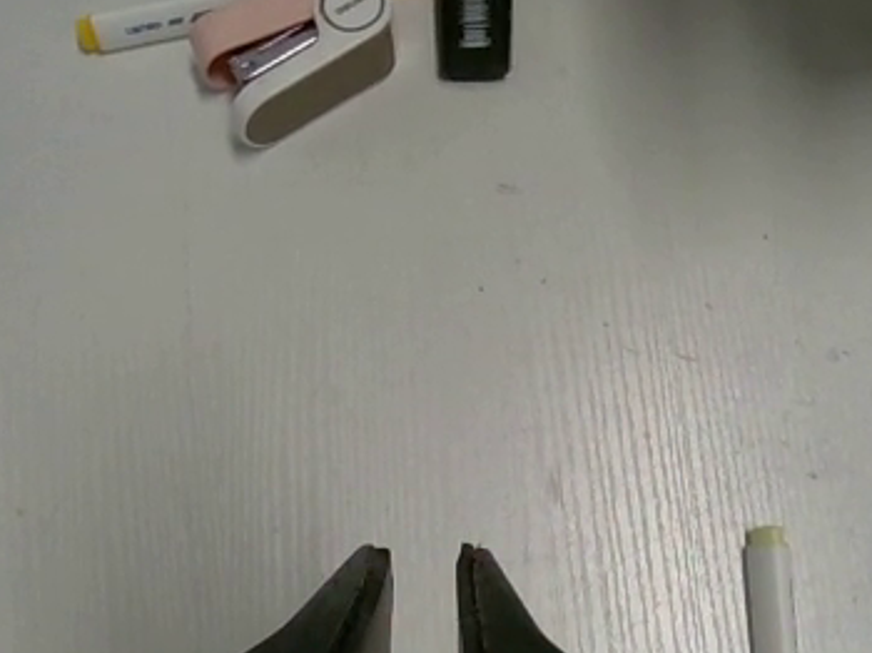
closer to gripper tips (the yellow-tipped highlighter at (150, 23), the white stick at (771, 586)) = the white stick
